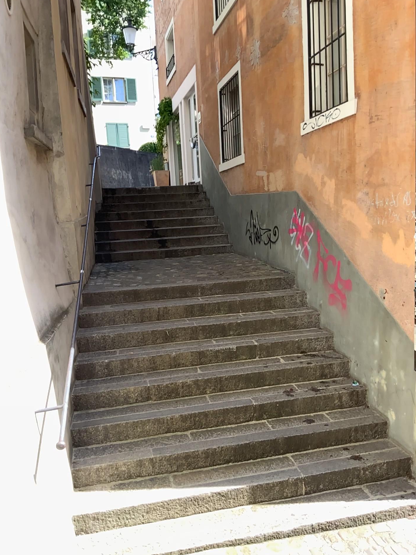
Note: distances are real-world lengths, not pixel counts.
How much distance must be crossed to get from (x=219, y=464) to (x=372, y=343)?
5.42 feet

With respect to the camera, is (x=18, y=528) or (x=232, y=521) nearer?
(x=18, y=528)

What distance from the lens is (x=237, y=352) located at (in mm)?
4608

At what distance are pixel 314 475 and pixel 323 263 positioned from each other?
218 centimetres

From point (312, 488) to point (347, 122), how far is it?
10.2 ft

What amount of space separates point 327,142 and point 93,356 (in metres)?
3.07

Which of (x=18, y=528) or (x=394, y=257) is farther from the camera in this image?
(x=394, y=257)

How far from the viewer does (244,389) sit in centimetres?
422

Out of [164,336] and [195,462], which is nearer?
[195,462]

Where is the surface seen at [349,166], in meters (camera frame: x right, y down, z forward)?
(1.29, -1.01, 4.27)

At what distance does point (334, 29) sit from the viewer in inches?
175

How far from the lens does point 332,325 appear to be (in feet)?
15.8

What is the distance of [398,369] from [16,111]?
3616 millimetres

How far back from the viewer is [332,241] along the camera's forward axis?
4.66 m

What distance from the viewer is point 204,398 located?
4.12 metres

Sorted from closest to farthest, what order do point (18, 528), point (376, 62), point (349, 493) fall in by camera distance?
point (18, 528) → point (349, 493) → point (376, 62)

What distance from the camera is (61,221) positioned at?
16.3 feet

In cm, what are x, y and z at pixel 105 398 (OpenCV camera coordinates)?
(-90, 105, 409)

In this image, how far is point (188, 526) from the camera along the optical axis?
125 inches

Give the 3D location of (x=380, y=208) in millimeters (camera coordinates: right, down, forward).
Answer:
(1417, -565, 3847)

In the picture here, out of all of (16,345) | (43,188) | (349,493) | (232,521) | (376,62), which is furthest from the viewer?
(43,188)

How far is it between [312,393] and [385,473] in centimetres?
84

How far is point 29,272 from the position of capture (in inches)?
132
